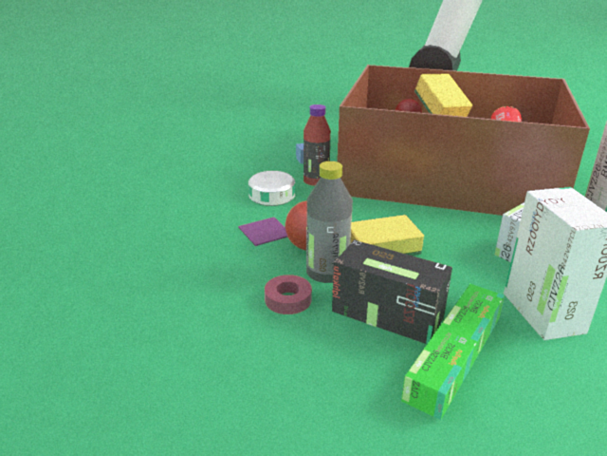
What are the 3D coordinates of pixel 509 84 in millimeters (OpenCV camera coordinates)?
(426, -297, 1148)

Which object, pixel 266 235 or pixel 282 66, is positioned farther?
pixel 282 66

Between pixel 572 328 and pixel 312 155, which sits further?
pixel 312 155

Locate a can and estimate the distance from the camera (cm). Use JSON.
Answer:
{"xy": [271, 188], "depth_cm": 98.5}

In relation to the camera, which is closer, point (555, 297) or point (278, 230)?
point (555, 297)

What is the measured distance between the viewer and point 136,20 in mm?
2581

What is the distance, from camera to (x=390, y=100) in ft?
4.03

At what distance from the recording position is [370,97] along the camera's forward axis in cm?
123.8

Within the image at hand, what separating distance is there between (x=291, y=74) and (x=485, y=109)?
0.77m

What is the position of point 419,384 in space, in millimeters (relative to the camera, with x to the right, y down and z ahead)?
(122, 163, 582)

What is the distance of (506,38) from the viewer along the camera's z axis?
2.28 meters

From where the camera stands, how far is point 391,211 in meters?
0.99

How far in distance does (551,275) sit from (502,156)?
1.032 feet

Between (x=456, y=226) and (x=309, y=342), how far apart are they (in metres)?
0.38

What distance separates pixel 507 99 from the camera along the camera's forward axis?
1.16 metres

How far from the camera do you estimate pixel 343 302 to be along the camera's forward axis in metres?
0.72

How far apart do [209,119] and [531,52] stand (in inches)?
52.10

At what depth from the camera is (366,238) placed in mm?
837
